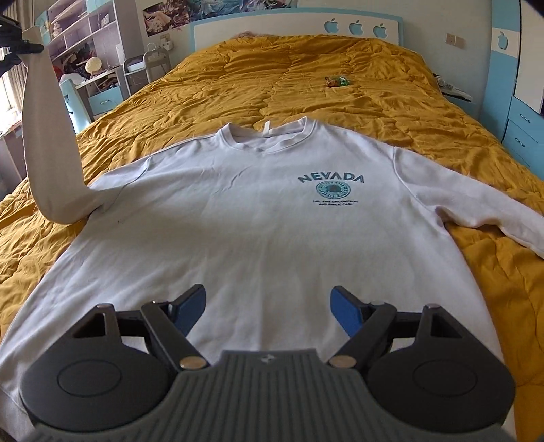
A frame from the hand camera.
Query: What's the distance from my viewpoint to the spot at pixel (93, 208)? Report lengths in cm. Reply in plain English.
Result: In camera coordinates, the spot at pixel (93, 208) has a depth of 32.9 centimetres.
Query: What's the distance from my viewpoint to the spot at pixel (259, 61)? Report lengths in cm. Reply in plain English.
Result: In camera coordinates, the spot at pixel (259, 61) has a depth of 120.0 centimetres.
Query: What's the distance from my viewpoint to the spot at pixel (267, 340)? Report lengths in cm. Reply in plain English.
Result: In camera coordinates, the spot at pixel (267, 340) has a depth of 16.8 centimetres.
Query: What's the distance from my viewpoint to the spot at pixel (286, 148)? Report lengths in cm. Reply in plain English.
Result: In camera coordinates, the spot at pixel (286, 148) has a depth of 41.5 centimetres.
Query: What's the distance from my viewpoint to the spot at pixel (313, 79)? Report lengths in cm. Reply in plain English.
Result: In camera coordinates, the spot at pixel (313, 79) has a depth of 98.8 centimetres.
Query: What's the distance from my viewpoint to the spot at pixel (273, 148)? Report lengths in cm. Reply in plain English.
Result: In camera coordinates, the spot at pixel (273, 148) has a depth of 41.9 centimetres.
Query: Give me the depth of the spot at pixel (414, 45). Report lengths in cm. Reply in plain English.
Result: Along the camera's viewing axis, the spot at pixel (414, 45) is 123.1 centimetres out.
